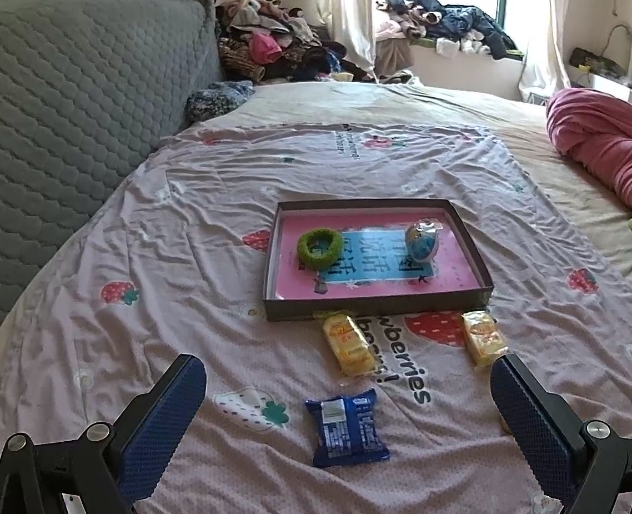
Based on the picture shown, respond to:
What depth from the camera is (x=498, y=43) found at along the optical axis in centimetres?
221.1

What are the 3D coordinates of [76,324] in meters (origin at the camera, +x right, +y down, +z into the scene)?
(-0.350, 0.095, 0.402)

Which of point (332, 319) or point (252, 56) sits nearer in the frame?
point (332, 319)

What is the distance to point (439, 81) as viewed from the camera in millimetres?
2508

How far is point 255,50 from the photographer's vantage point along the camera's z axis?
62.00 inches

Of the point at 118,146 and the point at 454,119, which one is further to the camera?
the point at 454,119

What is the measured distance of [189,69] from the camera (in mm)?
1186

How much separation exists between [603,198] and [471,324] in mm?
666

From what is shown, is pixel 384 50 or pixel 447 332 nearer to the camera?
pixel 447 332

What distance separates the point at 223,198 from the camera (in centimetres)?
65.7

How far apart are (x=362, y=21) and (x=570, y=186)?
6.984 feet

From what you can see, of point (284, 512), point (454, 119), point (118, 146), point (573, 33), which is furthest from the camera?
point (573, 33)

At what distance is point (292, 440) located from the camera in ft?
0.97

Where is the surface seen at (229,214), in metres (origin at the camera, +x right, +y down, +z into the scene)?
(-0.159, -0.077, 0.614)

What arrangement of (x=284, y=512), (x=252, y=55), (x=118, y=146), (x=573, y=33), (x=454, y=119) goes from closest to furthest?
(x=284, y=512) → (x=118, y=146) → (x=454, y=119) → (x=252, y=55) → (x=573, y=33)

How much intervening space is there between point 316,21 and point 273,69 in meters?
0.88

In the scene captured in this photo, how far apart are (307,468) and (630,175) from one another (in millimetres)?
924

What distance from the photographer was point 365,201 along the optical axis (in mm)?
589

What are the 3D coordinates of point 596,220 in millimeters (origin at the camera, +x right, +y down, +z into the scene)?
(623, -83, 576)

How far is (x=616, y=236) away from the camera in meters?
0.53

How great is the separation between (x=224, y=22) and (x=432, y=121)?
1.46 m

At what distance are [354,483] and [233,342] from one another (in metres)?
0.21

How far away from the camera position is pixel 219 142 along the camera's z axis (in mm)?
895
